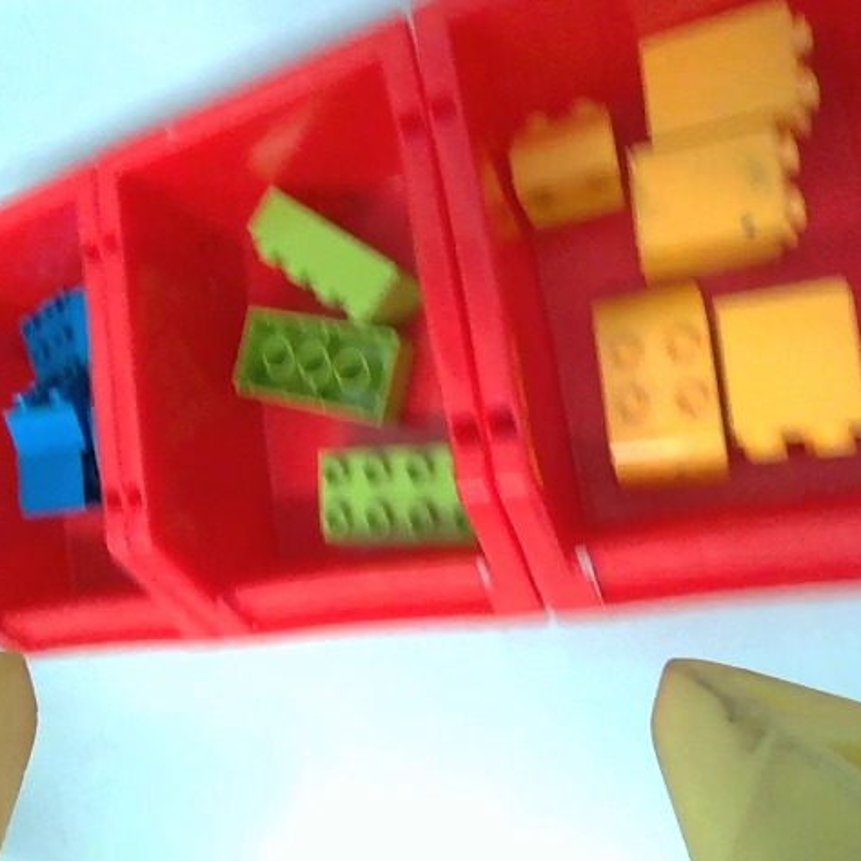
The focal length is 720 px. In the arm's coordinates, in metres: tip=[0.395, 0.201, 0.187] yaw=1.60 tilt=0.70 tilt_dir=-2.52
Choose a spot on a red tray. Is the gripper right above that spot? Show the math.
Red tray: pixel (805, 518)
Spot straight below the gripper: (531, 590)
Offset right in the picture ~ 0.070 m
Offset up in the picture ~ 0.022 m
Picture right, in the arm's axes = (cos(yaw), sin(yaw)) = (cos(1.60), sin(1.60)) = (-0.029, 1.000)
Picture up, in the arm's axes = (-sin(yaw), cos(yaw)) = (-1.000, -0.029)
Move = offset right * picture right + offset up * picture up = 0.070 * (-0.029, 1.000) + 0.022 * (-1.000, -0.029) = (-0.024, 0.069) m
New position = tip + move = (0.395, 0.201) + (-0.024, 0.069) = (0.371, 0.270) m
Distance to move = sqrt((-0.024)**2 + 0.069**2) = 0.073 m
Lined up (within 0.02 m)? 0.073 >= 0.02, so no
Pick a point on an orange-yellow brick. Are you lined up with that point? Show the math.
Orange-yellow brick: pixel (656, 362)
Spot straight below the gripper: (531, 590)
Offset right in the picture ~ 0.036 m
Offset up in the picture ~ 0.068 m
Picture right, in the arm's axes = (cos(yaw), sin(yaw)) = (cos(1.60), sin(1.60)) = (-0.029, 1.000)
Picture up, in the arm's axes = (-sin(yaw), cos(yaw)) = (-1.000, -0.029)
Move = offset right * picture right + offset up * picture up = 0.036 * (-0.029, 1.000) + 0.068 * (-1.000, -0.029) = (-0.069, 0.034) m
New position = tip + move = (0.395, 0.201) + (-0.069, 0.034) = (0.326, 0.235) m
Distance to move = sqrt((-0.069)**2 + 0.034**2) = 0.077 m
Lined up (within 0.02 m)? 0.077 >= 0.02, so no
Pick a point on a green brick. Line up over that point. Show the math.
Green brick: pixel (353, 280)
Spot straight below the gripper: (531, 590)
Offset right in the picture ~ -0.062 m
Offset up in the picture ~ 0.105 m
Picture right, in the arm's axes = (cos(yaw), sin(yaw)) = (cos(1.60), sin(1.60)) = (-0.029, 1.000)
Picture up, in the arm's axes = (-sin(yaw), cos(yaw)) = (-1.000, -0.029)
Move = offset right * picture right + offset up * picture up = -0.062 * (-0.029, 1.000) + 0.105 * (-1.000, -0.029) = (-0.103, -0.065) m
New position = tip + move = (0.395, 0.201) + (-0.103, -0.065) = (0.292, 0.136) m
Distance to move = sqrt((-0.103)**2 + (-0.065)**2) = 0.122 m
Lined up before the move (within 0.02 m)? 0.122 >= 0.02, so no
